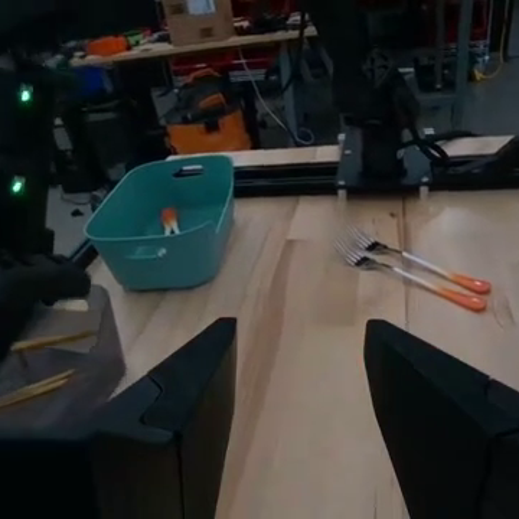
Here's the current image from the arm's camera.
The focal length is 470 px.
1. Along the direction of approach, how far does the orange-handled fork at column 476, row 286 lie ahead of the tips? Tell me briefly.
Estimated 32 cm.
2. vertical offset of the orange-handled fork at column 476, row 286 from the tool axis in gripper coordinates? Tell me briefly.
It's 12 cm down.
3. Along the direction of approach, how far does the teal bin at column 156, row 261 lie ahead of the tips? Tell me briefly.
Estimated 36 cm.
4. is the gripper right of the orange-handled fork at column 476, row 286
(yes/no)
No
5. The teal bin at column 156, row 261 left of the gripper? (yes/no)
Yes
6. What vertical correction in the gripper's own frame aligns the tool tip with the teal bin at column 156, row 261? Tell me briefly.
The gripper should go 11 cm down.
